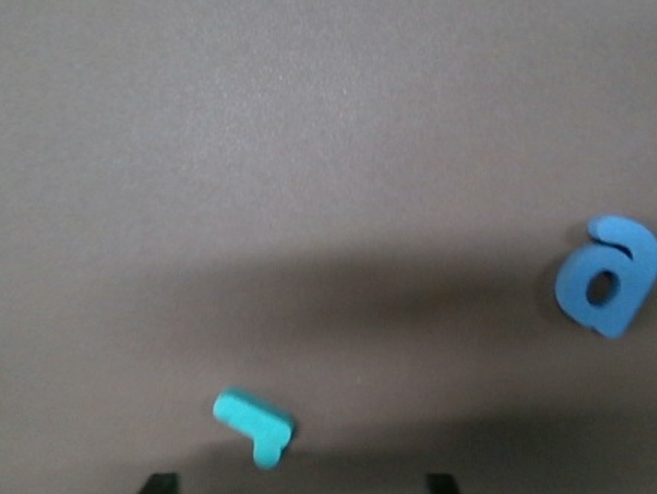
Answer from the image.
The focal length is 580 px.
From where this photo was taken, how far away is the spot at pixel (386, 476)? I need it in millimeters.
The depth is 182 millimeters.

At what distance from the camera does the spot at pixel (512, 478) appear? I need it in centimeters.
Depth: 18.2 centimeters.

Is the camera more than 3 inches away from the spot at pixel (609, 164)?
yes

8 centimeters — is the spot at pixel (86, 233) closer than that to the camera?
no

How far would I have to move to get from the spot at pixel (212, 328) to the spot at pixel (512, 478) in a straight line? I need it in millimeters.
About 107 millimeters, straight-line.

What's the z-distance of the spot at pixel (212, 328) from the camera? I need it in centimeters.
Roughly 17.8 centimeters from the viewpoint.

